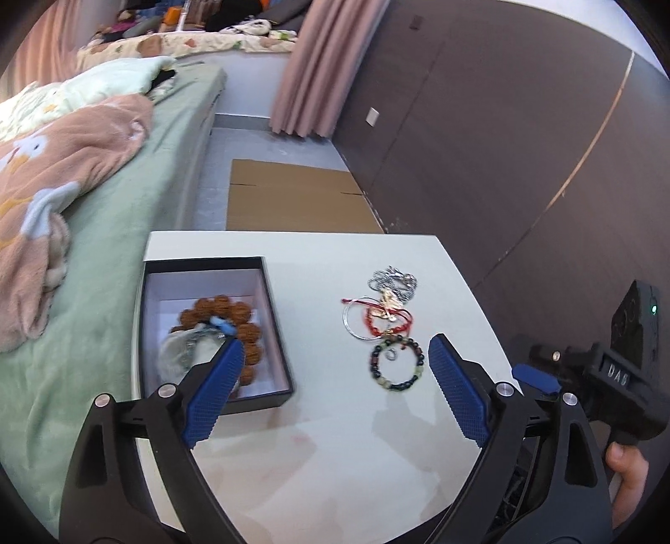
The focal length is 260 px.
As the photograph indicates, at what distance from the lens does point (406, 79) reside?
948 millimetres

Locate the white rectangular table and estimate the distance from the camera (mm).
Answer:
(293, 460), 165 mm

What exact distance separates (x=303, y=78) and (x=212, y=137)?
0.653 m

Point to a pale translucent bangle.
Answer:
(184,350)

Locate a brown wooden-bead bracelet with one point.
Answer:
(226,312)

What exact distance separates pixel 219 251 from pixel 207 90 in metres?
0.821

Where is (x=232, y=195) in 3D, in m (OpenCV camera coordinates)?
(-0.444, -0.317, 1.025)

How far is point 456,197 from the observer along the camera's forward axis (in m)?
0.799

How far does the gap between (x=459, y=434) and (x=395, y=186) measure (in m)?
1.054

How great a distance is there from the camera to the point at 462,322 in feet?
1.071

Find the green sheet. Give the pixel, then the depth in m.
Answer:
(126, 234), 0.241 m

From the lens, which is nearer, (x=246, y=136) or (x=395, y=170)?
(x=395, y=170)

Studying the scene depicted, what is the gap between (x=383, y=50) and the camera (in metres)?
1.064

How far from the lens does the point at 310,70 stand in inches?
45.65

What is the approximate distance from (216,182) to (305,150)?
0.684 meters

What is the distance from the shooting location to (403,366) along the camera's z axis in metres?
0.258

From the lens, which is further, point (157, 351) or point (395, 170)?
point (395, 170)

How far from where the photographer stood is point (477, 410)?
0.064 m

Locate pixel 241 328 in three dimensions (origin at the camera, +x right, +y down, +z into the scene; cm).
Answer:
(-7.4, 4.8, 19.2)

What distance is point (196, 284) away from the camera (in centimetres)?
20.7

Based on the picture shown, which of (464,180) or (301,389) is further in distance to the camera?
(464,180)
